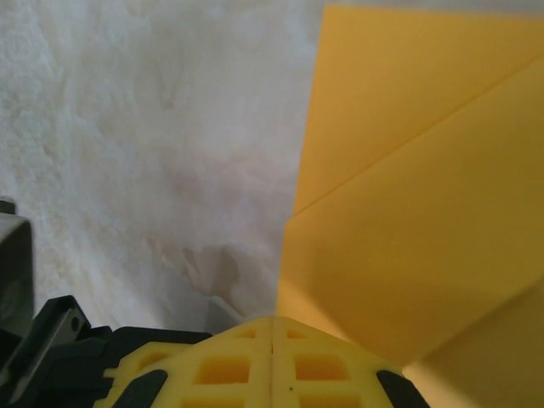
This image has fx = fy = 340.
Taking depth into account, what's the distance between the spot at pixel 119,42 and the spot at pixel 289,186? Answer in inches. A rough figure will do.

About 5 inches apart.

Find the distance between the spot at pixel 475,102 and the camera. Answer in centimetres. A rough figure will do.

It's roughly 7 centimetres from the lens.

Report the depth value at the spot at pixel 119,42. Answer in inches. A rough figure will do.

The depth is 7 inches.

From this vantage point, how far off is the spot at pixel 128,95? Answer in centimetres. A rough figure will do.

It's about 17 centimetres away.

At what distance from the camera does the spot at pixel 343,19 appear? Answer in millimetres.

Depth: 87 millimetres.

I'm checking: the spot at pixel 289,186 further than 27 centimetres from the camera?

no

